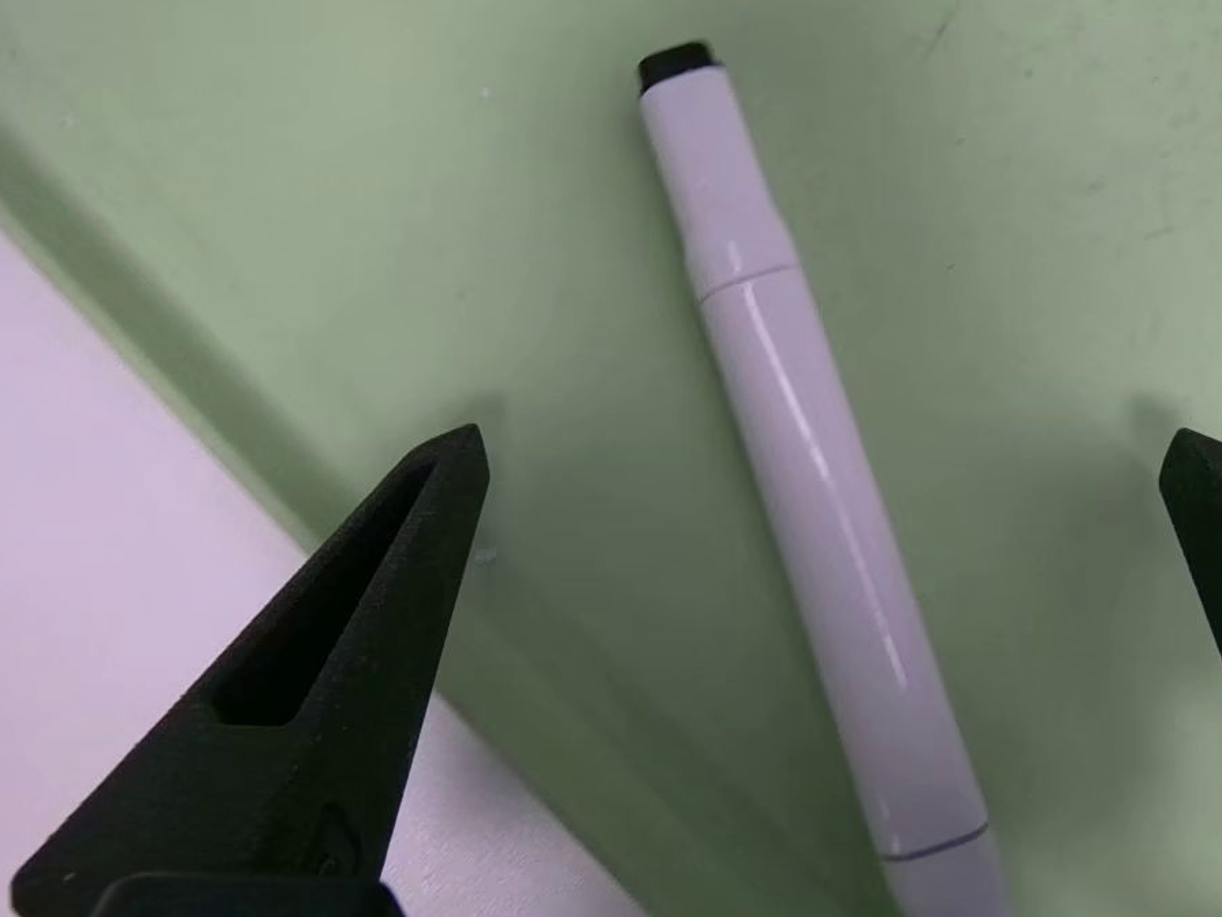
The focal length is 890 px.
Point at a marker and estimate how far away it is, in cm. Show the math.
Pixel: (839, 535)
Opposite edges: (772, 531), (880, 495)
Size in the image = sqrt((880 - 772)**2 + (531 - 495)**2) = 114 px
True size ~ 1.5 cm
Depth = focal length * true size / size in the image = 890 * 1.5 / 114 = 11.7 cm
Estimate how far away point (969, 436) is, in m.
0.133
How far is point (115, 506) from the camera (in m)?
0.134
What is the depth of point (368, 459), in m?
0.132
